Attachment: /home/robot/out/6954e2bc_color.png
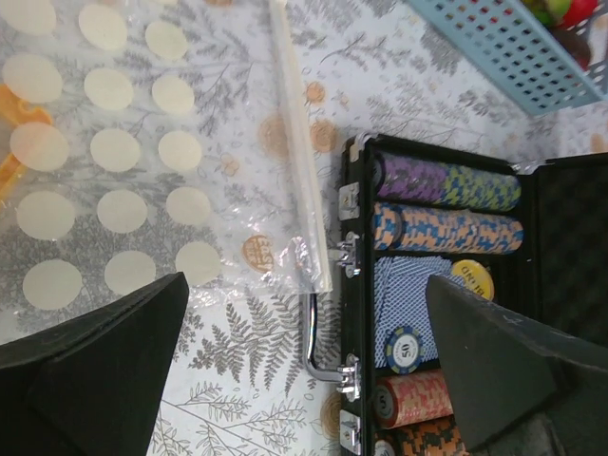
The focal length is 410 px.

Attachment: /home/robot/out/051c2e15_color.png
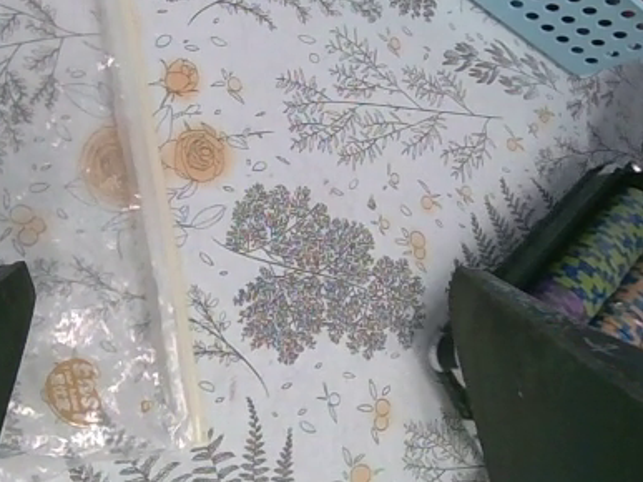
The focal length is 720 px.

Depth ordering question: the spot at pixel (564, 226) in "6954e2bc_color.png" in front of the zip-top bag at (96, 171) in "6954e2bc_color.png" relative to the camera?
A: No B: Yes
A

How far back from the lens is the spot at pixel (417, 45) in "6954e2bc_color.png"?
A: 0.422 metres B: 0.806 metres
A

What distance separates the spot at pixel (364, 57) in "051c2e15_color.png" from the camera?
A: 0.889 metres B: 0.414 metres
B

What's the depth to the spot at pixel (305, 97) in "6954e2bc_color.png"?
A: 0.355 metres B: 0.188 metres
A

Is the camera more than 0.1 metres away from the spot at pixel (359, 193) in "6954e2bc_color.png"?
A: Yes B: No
A

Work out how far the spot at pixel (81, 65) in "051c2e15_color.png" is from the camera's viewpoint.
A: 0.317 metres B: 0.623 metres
A

